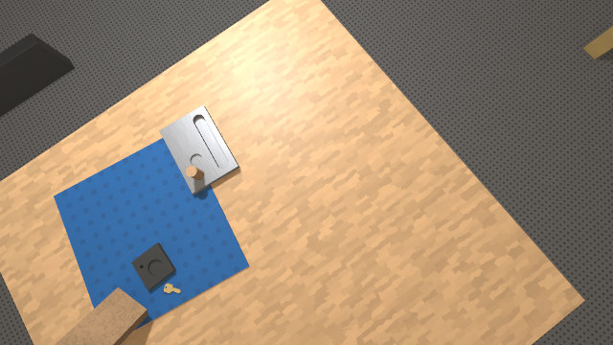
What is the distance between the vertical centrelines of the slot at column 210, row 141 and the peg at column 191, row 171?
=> approximately 84 millimeters
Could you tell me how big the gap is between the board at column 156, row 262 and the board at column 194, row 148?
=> approximately 131 millimeters
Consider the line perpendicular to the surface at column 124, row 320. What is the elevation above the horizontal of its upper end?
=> approximately 53 deg
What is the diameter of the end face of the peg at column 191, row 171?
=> approximately 25 millimeters
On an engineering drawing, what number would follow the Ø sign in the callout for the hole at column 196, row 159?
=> approximately 30 millimeters
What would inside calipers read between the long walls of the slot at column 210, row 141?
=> approximately 28 millimeters
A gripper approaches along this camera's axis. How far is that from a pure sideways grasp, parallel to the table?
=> approximately 78 deg
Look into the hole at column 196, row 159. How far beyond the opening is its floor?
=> approximately 5 millimeters
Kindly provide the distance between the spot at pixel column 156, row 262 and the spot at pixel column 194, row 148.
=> approximately 268 millimeters
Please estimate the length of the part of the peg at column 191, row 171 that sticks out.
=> approximately 42 millimeters
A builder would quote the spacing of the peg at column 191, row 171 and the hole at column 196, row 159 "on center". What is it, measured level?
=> approximately 37 millimeters
